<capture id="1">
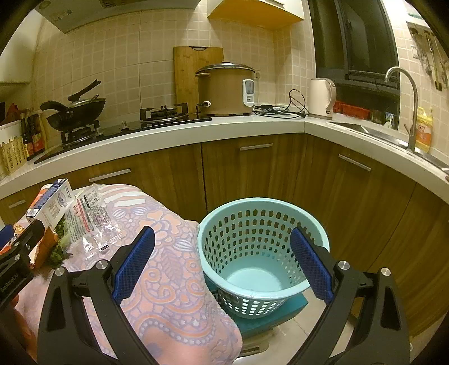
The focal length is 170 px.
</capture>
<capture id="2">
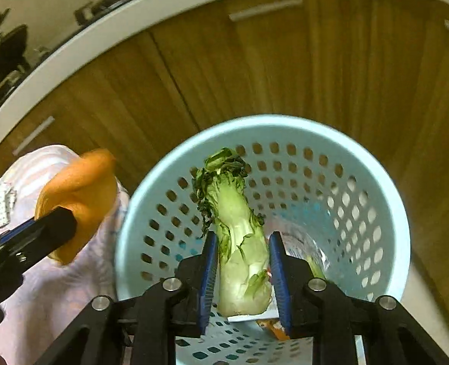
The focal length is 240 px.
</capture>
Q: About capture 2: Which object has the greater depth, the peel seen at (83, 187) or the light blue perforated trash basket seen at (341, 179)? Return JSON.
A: {"answer": "light blue perforated trash basket"}
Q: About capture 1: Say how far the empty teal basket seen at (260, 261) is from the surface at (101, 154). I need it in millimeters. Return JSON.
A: {"answer_mm": 560}
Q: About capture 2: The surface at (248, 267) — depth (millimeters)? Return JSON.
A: {"answer_mm": 105}
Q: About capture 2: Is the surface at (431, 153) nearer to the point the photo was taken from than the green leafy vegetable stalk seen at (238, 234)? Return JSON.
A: {"answer": false}
